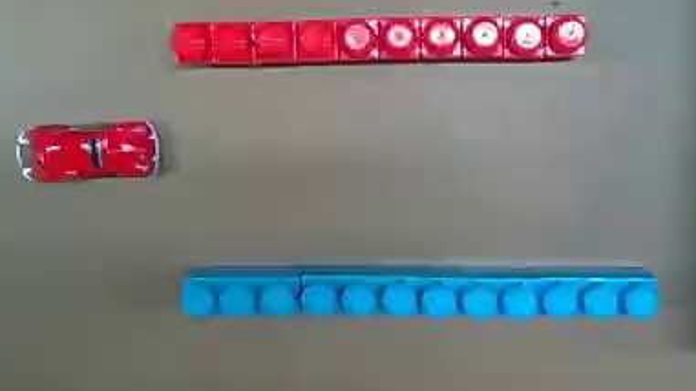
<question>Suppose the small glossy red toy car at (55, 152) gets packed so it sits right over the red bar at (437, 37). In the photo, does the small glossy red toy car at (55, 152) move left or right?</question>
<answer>right</answer>
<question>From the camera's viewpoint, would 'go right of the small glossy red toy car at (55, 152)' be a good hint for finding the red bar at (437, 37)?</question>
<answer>yes</answer>
